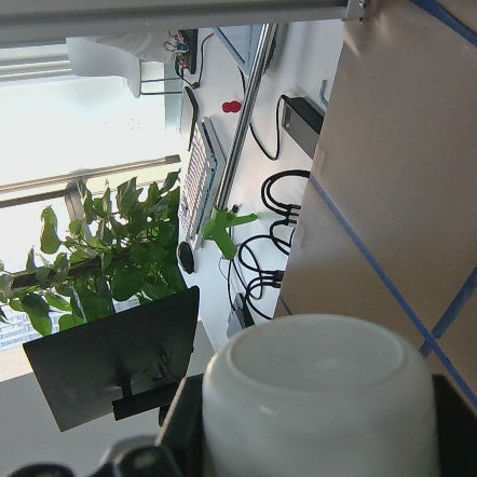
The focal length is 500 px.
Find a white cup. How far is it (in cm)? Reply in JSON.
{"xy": [311, 395], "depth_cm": 11.0}
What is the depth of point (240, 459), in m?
0.11
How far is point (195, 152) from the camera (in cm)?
115.7
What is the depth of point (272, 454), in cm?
10.7
